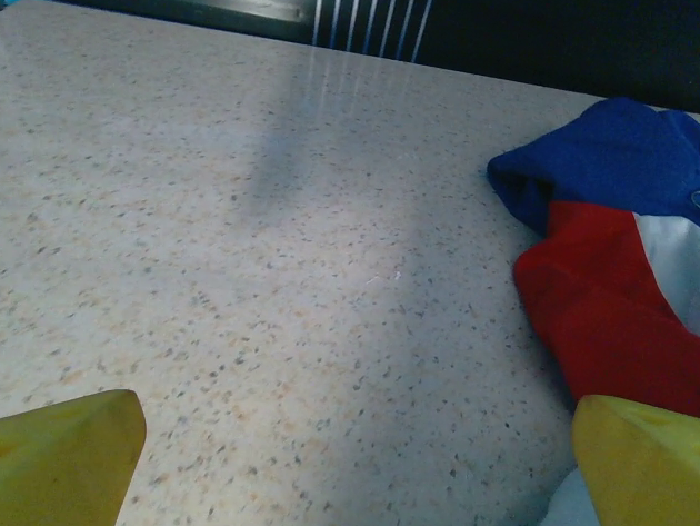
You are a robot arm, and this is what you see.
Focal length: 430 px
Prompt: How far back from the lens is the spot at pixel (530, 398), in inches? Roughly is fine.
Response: The spot at pixel (530, 398) sits about 8 in away.

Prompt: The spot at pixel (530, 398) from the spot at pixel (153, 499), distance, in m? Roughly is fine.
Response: They're about 0.17 m apart.

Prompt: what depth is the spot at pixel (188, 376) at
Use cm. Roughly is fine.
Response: 18 cm from the camera.

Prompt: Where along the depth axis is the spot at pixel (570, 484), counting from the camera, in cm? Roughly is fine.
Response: Approximately 16 cm.

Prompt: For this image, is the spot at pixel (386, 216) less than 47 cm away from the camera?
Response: yes

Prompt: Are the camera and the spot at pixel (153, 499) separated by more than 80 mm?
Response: yes

